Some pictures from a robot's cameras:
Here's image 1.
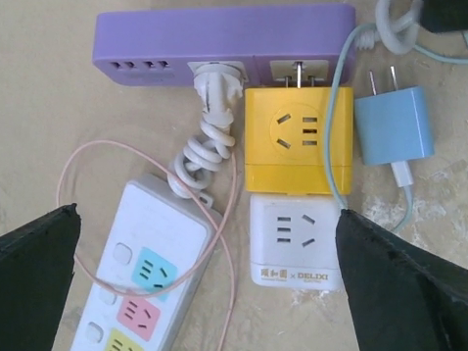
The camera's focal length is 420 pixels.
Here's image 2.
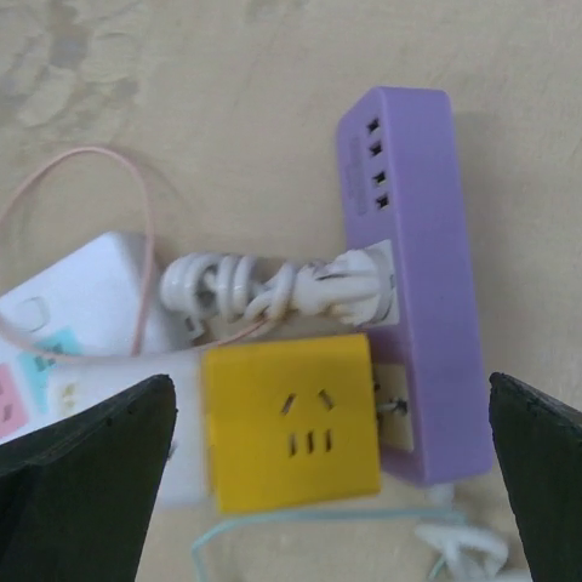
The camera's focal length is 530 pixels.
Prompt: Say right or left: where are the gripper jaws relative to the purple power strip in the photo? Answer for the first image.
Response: right

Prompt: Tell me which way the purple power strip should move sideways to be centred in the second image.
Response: left

